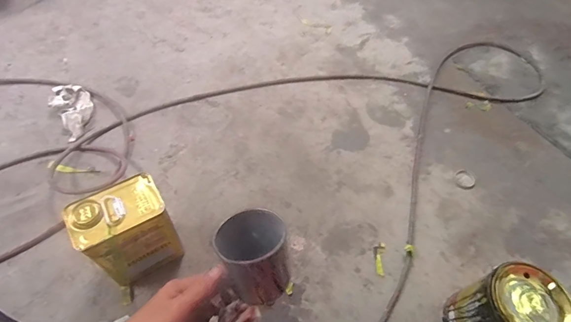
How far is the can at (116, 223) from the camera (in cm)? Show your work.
Endpoints: (71, 244), (165, 204)
True size ≈ 21.6 cm
Size in pixels = √((165 - 71)² + (244 - 204)²) = 102 px
Focal length ≈ 360 px
Distance from the camera = focal length × true size / size in pixels = 360 × 21.6 / 102 = 76.2 cm
